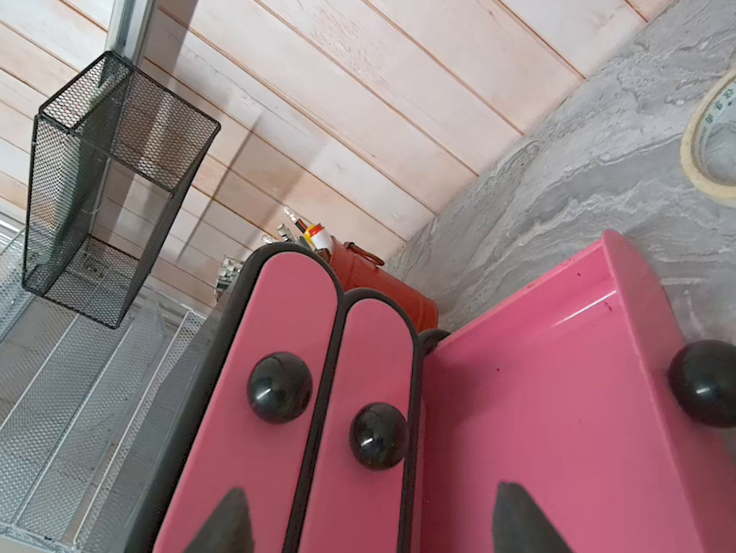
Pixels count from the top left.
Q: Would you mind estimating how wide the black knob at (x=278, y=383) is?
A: 2.9 centimetres
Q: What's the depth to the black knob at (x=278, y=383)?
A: Somewhere near 22.0 centimetres.
